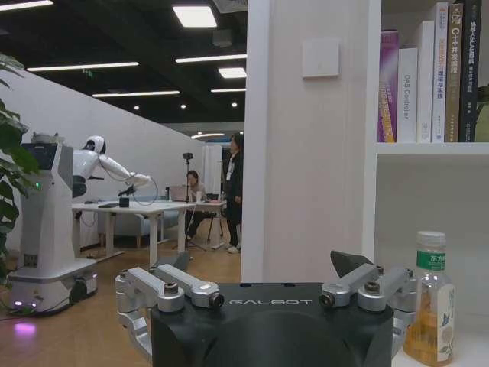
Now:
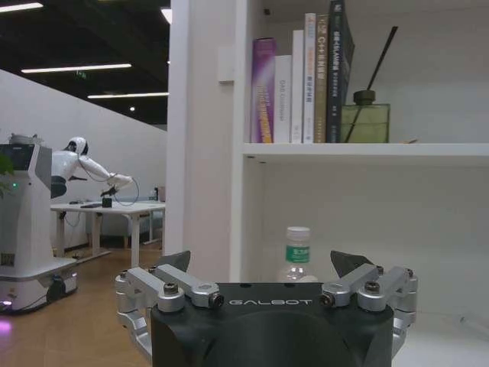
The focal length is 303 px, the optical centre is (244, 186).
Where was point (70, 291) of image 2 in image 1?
[91, 293]
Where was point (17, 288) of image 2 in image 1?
[42, 290]
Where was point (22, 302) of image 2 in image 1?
[46, 304]
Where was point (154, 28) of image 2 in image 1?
[165, 26]
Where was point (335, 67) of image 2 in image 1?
[470, 61]
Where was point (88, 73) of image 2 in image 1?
[94, 72]
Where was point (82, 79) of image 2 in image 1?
[88, 78]
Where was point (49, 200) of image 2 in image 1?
[70, 200]
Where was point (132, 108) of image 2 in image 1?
[136, 107]
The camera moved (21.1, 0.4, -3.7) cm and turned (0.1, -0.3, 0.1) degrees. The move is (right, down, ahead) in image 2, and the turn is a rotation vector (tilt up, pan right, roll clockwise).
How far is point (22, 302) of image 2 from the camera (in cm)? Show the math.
Match in image 1: (46, 304)
Lens distortion: small
With the camera's turn undone = (46, 304) rotated by (-0.1, 0.3, -0.1) degrees = (48, 305)
Shift in x = 48 − 22 = 26 px
Pixels from centre = 48 − 244 = -196 px
Depth = (focal length × move right − pixels from centre × move ahead) ÷ shift = (303 × 21.1 − (-196) × (-3.7)) ÷ 26 = (6393.3 − 725.2) ÷ 26 = 5668.1 ÷ 26 = 218.0 cm
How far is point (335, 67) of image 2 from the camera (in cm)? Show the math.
Match in image 1: (470, 61)
Lens distortion: small
With the camera's turn undone = (470, 61) rotated by (-0.1, 0.3, -0.1) degrees = (472, 61)
Shift in x = 472 − 335 = 137 px
Pixels from centre = 472 − 244 = 228 px
Depth = (focal length × move right − pixels from centre × move ahead) ÷ shift = (303 × 21.1 − 228 × (-3.7)) ÷ 137 = (6393.3 − (-843.6)) ÷ 137 = 7236.9 ÷ 137 = 52.8 cm
